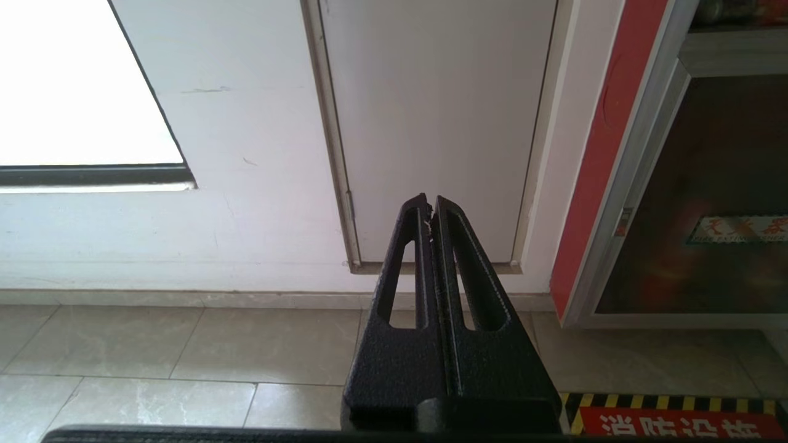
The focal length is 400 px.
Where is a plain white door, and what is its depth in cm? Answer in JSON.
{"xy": [437, 123], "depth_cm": 101.2}
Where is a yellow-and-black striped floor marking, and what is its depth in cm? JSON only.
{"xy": [671, 412], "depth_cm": 110.3}
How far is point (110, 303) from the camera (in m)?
1.503
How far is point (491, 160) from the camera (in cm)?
106.8
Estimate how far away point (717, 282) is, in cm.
101.1
